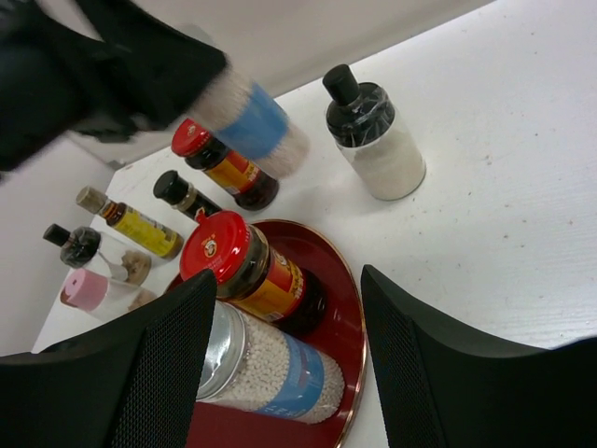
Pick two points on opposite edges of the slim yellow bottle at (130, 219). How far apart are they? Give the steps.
Real span ≈ 3.6 cm
Edge pixels: (122, 234), (135, 210)
Span in the image = √((135 − 122)² + (234 − 210)²) = 27 px
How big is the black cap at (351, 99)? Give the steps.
Real span ≈ 6.7 cm
Edge pixels: (336, 67), (372, 141)
Span in the image = √((372 − 336)² + (141 − 67)²) = 82 px
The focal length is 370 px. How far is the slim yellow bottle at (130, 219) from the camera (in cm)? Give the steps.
Distance = focal length × real span ÷ span in the image = 370 × 3.6 ÷ 27 = 49.3 cm
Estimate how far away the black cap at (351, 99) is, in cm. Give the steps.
Distance = focal length × real span ÷ span in the image = 370 × 6.7 ÷ 82 = 30.2 cm
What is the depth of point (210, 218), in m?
0.296
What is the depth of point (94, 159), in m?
0.893
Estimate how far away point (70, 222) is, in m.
0.814
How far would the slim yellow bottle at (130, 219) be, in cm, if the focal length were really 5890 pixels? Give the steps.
Distance = focal length × real span ÷ span in the image = 5890 × 3.6 ÷ 27 = 785.3 cm
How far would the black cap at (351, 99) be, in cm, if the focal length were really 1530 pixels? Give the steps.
Distance = focal length × real span ÷ span in the image = 1530 × 6.7 ÷ 82 = 125.0 cm
